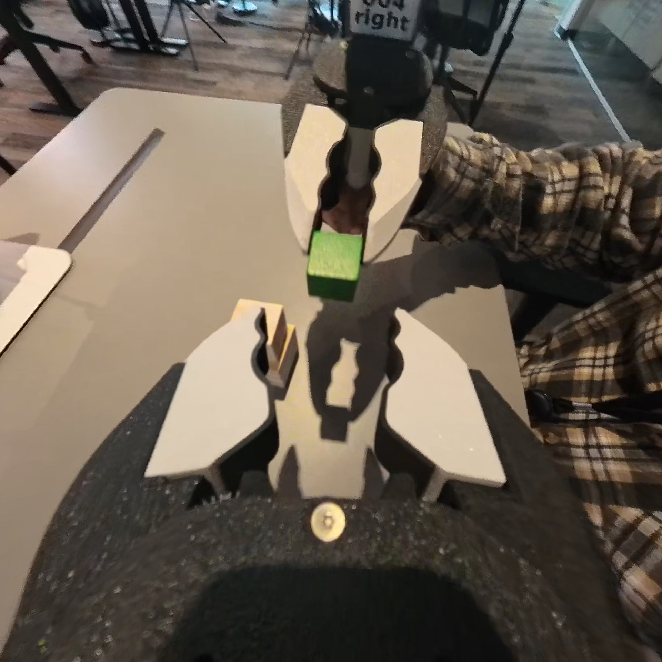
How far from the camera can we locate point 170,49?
2314 millimetres

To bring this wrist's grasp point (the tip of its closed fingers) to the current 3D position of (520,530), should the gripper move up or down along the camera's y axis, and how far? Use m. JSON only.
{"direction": "down", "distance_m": 0.048}

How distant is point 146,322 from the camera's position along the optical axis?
0.327m

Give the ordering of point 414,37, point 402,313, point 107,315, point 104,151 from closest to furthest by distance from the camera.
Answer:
point 402,313 < point 414,37 < point 107,315 < point 104,151

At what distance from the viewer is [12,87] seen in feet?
6.566

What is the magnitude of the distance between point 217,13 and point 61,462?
4171 mm

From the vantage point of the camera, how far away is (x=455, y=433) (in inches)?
2.76

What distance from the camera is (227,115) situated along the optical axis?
547mm

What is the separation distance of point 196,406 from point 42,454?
31.0 cm

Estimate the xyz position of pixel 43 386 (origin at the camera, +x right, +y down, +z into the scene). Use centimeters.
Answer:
(-29.8, 5.7, 28.8)

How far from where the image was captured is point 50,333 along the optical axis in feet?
1.037

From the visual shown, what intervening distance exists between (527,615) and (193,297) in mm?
375

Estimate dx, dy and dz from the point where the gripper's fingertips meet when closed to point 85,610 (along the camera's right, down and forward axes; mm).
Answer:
(-34, 50, -104)

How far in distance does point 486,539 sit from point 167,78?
3.140 m

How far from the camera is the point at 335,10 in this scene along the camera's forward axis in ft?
8.240

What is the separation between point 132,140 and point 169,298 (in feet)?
1.221

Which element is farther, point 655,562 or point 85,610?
point 655,562

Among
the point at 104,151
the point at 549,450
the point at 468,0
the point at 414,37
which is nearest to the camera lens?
the point at 414,37

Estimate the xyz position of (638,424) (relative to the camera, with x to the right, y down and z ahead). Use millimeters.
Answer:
(278, 84, 251)

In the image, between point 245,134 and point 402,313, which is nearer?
point 402,313

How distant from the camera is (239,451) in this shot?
65mm

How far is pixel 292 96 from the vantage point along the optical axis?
16.4cm

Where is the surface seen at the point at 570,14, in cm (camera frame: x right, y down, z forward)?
(227.1, -300.3, 263.4)

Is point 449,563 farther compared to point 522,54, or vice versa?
point 522,54

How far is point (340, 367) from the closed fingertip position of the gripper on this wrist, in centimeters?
17.3

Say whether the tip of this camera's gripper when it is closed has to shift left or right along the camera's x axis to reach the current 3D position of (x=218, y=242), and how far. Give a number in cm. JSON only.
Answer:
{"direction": "left", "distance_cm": 15.7}

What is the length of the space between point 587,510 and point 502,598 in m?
0.331
